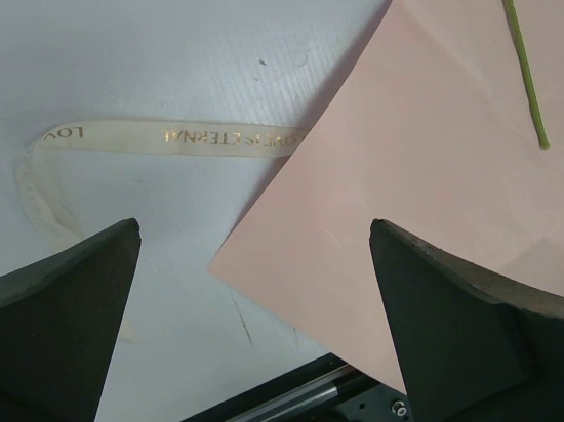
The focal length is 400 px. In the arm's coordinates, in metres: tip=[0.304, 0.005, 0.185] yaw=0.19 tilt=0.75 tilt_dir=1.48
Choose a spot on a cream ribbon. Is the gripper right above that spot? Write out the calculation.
Cream ribbon: at (184, 135)
Spot straight below the gripper: (202, 169)
Offset right in the picture ≈ -0.013 m
Offset up in the picture ≈ 0.026 m
Picture right, in the arm's axes = (cos(yaw), sin(yaw)) = (cos(0.19), sin(0.19)) = (0.982, 0.189)
Picture up, in the arm's axes = (-sin(yaw), cos(yaw)) = (-0.189, 0.982)
Move = offset right × picture right + offset up × picture up = -0.013 × (0.982, 0.189) + 0.026 × (-0.189, 0.982) = (-0.018, 0.023) m
Target = tip + move = (0.304, 0.005) + (-0.018, 0.023) = (0.286, 0.028) m
Length of the move = √((-0.018)² + 0.023²) = 0.029 m
Lined up (within 0.02 m)? 0.029 ≥ 0.02, so no
